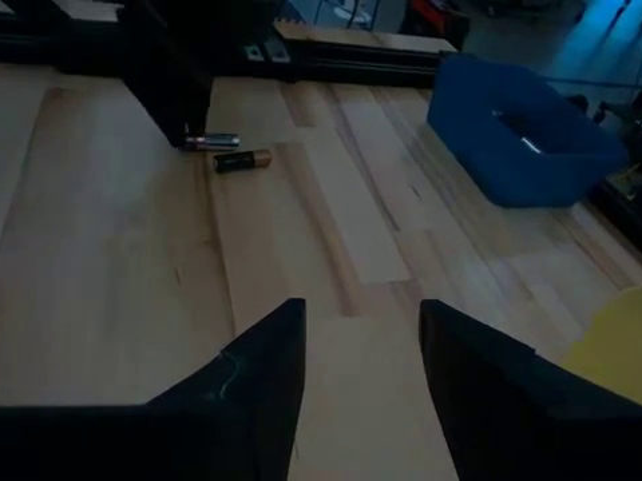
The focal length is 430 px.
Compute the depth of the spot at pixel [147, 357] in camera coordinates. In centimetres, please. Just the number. 23.8
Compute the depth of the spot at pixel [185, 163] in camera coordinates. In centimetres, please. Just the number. 36.1
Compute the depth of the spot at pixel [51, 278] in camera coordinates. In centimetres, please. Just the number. 26.0
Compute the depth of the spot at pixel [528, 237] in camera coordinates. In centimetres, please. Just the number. 38.7
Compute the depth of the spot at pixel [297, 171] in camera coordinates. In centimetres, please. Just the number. 38.5
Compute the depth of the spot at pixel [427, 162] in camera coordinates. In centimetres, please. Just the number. 44.0
